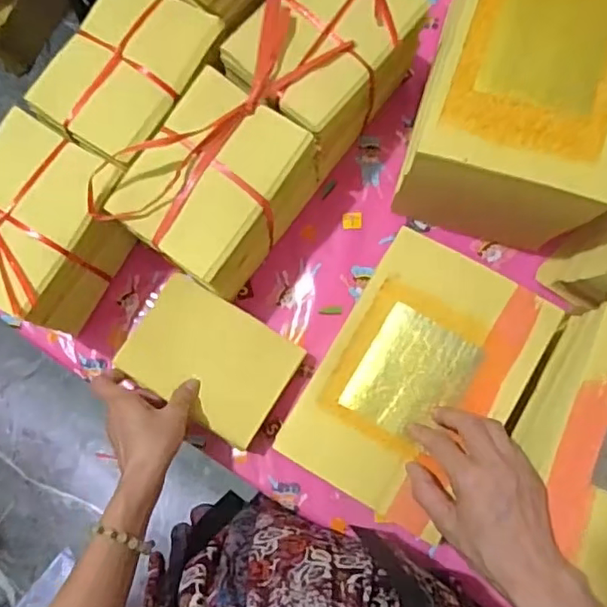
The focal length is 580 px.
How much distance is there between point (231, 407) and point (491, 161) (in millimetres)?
324

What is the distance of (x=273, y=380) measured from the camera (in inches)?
23.03

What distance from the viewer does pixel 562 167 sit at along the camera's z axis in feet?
1.596

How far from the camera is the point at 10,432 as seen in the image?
1.346 m

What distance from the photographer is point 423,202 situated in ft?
1.728

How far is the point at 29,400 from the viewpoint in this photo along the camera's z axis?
4.433ft

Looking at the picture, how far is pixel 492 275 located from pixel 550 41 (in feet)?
0.645

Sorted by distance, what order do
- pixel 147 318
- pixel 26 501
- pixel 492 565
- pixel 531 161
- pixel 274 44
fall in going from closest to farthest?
1. pixel 492 565
2. pixel 531 161
3. pixel 274 44
4. pixel 147 318
5. pixel 26 501

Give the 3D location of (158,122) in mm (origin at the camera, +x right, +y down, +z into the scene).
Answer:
(-133, -165, 535)

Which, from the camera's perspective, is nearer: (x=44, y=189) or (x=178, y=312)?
(x=44, y=189)

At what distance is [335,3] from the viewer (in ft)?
1.825

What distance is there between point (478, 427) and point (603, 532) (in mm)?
126

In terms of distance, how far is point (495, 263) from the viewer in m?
0.649

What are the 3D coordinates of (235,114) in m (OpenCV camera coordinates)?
(-0.062, -0.169, 0.531)

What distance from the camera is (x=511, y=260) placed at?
0.657 meters

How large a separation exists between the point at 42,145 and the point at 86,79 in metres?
0.076

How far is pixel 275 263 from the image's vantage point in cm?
65.0

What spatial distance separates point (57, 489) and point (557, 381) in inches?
47.01

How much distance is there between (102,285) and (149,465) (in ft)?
0.795

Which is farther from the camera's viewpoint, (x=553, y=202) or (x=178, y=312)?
(x=178, y=312)

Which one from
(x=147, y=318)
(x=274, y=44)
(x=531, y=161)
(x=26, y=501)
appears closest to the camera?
(x=531, y=161)

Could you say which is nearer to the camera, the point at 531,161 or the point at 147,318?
the point at 531,161

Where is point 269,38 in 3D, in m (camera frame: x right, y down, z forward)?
(-0.032, -0.241, 0.544)
